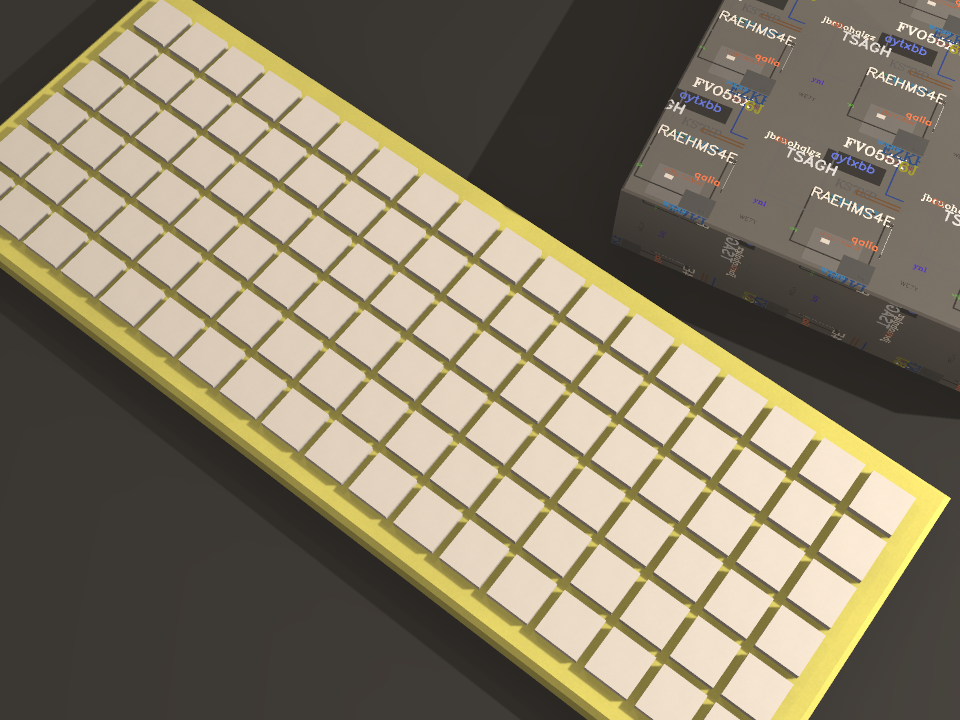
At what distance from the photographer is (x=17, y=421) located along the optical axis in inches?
17.57

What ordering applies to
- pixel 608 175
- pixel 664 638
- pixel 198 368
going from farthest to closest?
pixel 608 175 > pixel 198 368 > pixel 664 638

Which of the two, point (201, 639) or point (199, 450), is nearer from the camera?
point (201, 639)

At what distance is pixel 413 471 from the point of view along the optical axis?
0.424 meters

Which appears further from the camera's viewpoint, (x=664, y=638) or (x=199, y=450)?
(x=199, y=450)

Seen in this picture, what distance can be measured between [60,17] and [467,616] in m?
0.301

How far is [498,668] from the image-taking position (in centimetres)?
41.1

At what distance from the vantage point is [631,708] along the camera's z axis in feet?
1.286

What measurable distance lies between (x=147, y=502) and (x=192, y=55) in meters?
0.176

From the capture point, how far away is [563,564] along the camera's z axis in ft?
1.339

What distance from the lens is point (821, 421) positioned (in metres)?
0.433

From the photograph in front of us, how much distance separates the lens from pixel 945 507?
0.435 metres

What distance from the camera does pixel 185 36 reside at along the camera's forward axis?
497mm

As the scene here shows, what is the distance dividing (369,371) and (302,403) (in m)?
0.026

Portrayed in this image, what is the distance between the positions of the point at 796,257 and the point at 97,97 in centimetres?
26.5

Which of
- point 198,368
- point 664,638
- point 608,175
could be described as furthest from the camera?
point 608,175

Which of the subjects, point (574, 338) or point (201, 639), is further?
point (574, 338)

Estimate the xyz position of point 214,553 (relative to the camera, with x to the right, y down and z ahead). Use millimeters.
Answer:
(-89, 65, 427)

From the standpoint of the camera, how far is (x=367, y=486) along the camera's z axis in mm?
419

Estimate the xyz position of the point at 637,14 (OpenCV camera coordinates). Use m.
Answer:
(0.065, -0.142, 0.525)

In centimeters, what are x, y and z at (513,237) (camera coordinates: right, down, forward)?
(1.2, -4.4, 46.0)

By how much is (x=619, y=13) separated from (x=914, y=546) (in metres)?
0.245

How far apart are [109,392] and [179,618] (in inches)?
3.42
